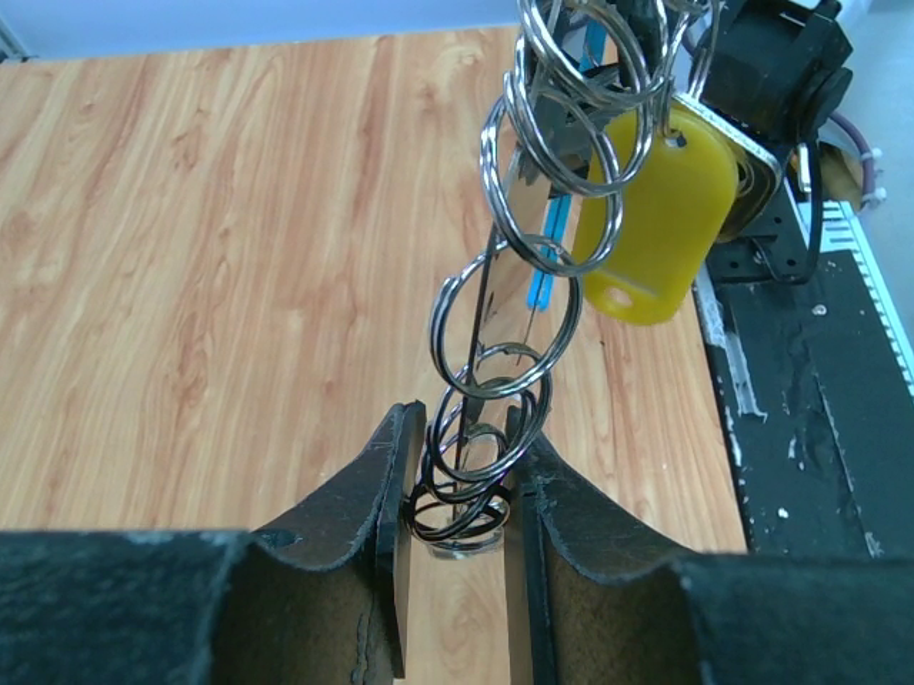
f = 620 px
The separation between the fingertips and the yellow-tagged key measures 3 in.
